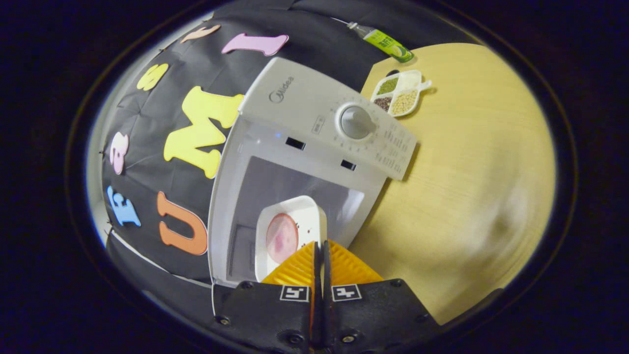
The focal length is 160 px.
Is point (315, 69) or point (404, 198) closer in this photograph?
point (404, 198)

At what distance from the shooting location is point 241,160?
163 millimetres

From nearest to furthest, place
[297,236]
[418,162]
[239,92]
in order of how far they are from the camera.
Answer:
1. [297,236]
2. [418,162]
3. [239,92]

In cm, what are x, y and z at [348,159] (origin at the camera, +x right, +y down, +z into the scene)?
(4.1, -3.2, 19.7)

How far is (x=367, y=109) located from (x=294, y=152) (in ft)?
0.352

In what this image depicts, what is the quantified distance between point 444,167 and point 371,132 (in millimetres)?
125

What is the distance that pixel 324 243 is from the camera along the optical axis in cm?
14.0

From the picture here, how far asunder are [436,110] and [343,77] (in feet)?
1.617

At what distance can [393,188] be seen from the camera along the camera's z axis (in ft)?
0.812

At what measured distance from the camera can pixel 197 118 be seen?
0.431 metres

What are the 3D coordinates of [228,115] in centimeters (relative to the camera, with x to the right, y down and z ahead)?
(-32.4, -27.7, 46.6)

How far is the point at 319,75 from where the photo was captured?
0.440ft

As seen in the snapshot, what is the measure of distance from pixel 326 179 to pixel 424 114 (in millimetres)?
232

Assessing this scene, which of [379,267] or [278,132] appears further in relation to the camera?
[379,267]

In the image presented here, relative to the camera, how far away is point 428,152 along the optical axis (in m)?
0.198

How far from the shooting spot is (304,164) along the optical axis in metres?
0.192

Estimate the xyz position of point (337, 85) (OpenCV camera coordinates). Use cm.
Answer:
(2.4, -12.2, 14.4)

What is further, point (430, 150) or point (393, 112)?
point (393, 112)

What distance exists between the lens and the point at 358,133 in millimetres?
167

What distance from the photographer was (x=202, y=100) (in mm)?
409

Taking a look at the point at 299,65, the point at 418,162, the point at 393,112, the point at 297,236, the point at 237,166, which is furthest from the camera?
the point at 393,112

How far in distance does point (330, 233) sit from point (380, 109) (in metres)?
0.246

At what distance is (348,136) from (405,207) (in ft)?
0.501
